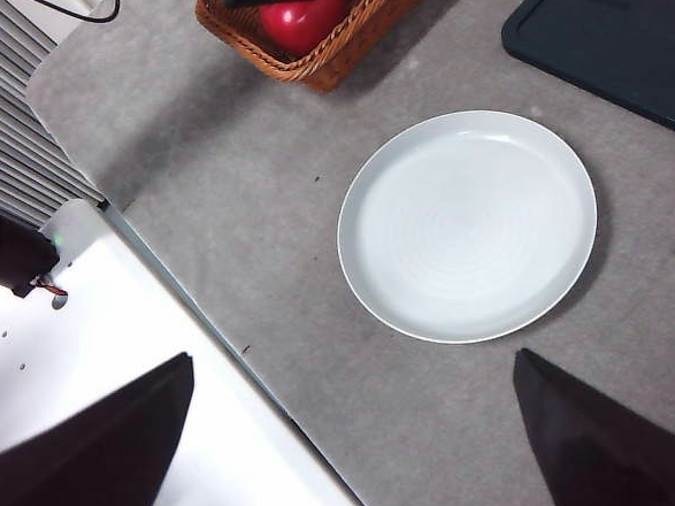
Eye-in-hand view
Please tell me the depth of the white plate located at (468, 224) as seen from the camera. Looks like 0.386 m.
distance from camera to the white platform located at (75, 353)? I'd say 0.493 m.
The point at (71, 496) vs the point at (213, 93), which is nearer the lens? The point at (71, 496) is nearer the lens.
Say how far the white plate located at (468, 224) is from the white platform located at (75, 353). The distance is about 0.375 m.
Identify the one closer to the camera: the point at (473, 183) or the point at (45, 238). The point at (473, 183) is closer to the camera.
Is the distance from the camera to the point at (136, 125) smaller than the distance from the camera to the point at (499, 89)? No
